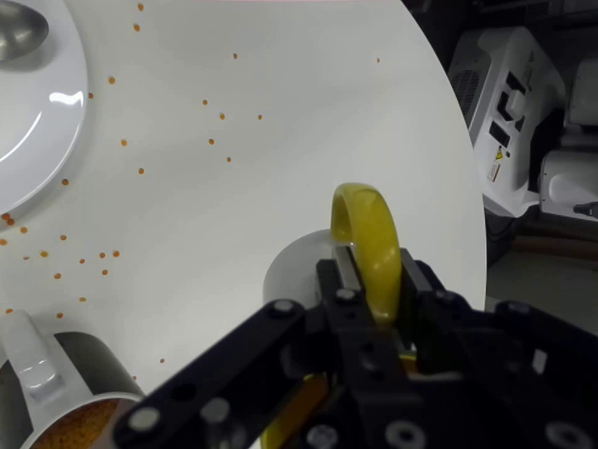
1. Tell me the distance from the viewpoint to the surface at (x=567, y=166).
160.9 centimetres
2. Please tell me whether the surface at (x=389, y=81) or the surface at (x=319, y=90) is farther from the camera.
the surface at (x=389, y=81)
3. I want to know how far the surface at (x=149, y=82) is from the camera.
32.6 centimetres
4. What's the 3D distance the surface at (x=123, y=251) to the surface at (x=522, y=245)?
265.8 centimetres
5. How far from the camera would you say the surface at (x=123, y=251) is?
33.9 centimetres
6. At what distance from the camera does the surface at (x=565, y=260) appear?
238.7 centimetres
